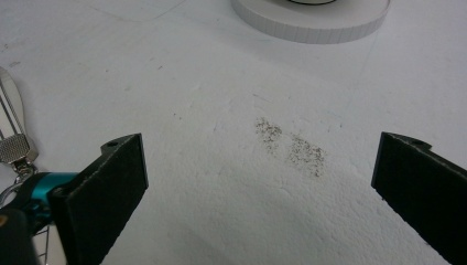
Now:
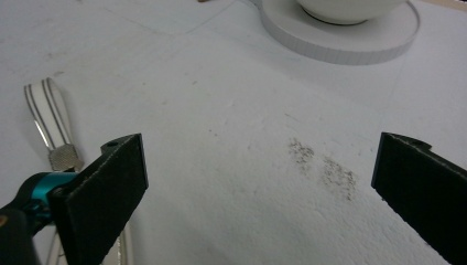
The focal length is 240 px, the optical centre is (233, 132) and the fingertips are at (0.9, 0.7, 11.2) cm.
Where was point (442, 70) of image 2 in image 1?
[413, 44]
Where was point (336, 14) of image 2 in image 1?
out of view
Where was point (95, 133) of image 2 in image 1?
[51, 122]
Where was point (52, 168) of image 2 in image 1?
[1, 158]
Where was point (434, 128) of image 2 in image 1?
[404, 102]
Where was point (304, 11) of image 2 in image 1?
out of view
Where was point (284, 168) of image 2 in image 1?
[251, 148]
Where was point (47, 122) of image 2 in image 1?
out of view
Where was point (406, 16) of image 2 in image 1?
out of view
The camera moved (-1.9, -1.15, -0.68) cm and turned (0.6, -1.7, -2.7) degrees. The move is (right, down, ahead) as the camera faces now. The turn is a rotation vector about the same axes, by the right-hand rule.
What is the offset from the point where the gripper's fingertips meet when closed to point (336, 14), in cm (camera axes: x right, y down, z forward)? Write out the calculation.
Same point in image 1: out of view, so can't triangulate
Depth by eye ≈ 22.3 cm
Right of the camera = (x - centre x) · depth / focal length = (336 - 233) · 22.3 / 240 = 9.6 cm
Down from the camera = (y - centre y) · depth / focal length = (14 - 132) · 22.3 / 240 = -11.0 cm
From the fingertips = (right, down, depth) - fingertips = (9.6, -11.0, 22.3) - (0.9, 0.7, 11.2) = (8.7, -11.7, 11.1) cm
Would the fingertips close on that exact spot? no
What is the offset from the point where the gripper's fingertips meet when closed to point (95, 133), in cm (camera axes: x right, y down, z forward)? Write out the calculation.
Same point in image 1: (51, 122)
Lens distortion: small
With the camera's turn undone = (51, 122) rotated by (-0.6, 1.7, 2.7) degrees = (63, 116)
Disparity in x = 63 - 95 = -32 px
Pixels from centre = 63 - 233 = -170 px
Depth = (focal length · move right - pixels from centre · move ahead) / disparity = (240 · (-1.9) - (-170) · (-0.68)) / (-32) = (-456 - 115.6) / (-32) = -571.6 / (-32) = 17.9 cm
Right of the camera = (x - centre x) · depth / focal length = (95 - 233) · 17.9 / 240 = -10.3 cm
Down from the camera = (y - centre y) · depth / focal length = (133 - 132) · 17.9 / 240 = 0.1 cm
From the fingertips = (right, down, depth) - fingertips = (-10.3, 0.1, 17.9) - (0.9, 0.7, 11.2) = (-11.2, -0.6, 6.7) cm
Would the fingertips close on that exact spot? no
